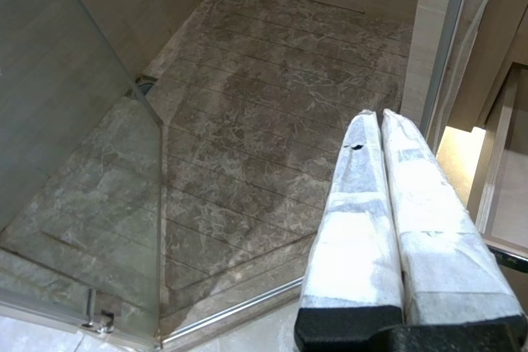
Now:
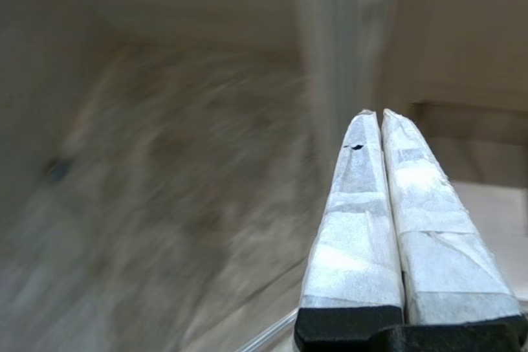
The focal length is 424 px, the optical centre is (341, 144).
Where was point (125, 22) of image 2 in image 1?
out of view
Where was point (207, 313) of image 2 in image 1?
[257, 243]
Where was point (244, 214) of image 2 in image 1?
[309, 158]
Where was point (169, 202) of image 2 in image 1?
[239, 134]
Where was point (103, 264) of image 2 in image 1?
[170, 178]
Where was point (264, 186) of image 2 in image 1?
[333, 135]
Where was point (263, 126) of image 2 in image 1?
[341, 79]
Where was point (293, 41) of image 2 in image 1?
[384, 2]
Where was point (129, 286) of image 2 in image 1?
[190, 203]
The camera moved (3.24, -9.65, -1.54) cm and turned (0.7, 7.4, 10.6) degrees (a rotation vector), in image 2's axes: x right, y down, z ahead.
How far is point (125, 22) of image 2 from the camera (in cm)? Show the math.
Match in image 1: out of view, so can't triangulate
Depth ≈ 127.8 cm
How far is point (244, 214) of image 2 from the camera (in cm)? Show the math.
Match in image 1: (309, 158)
Lens distortion: small
Corrected for the turn = (309, 158) rotated by (-0.7, -7.4, -10.6) degrees = (257, 174)
Parallax in y = 174 - 214 = -40 px
Pixels from centre = 174 - 144 = 30 px
Depth = (focal length · move down - pixels from centre · move ahead) / parallax = (424 · (-9.65) - 30 · (-1.54)) / (-40) = (-4091.6 - (-46.2)) / (-40) = -4045.4 / (-40) = 101.1 cm
